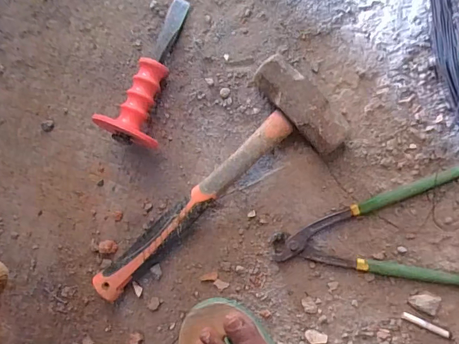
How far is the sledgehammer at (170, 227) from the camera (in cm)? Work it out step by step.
Opposite edges: (105, 300), (318, 88)
Actual size across the view ≈ 34.8 cm
Size in pixels = √((318 − 105)² + (300 − 88)²) = 301 px
Focal length ≈ 390 px
Depth = focal length × actual size / size in pixels = 390 × 34.8 / 301 = 45.1 cm
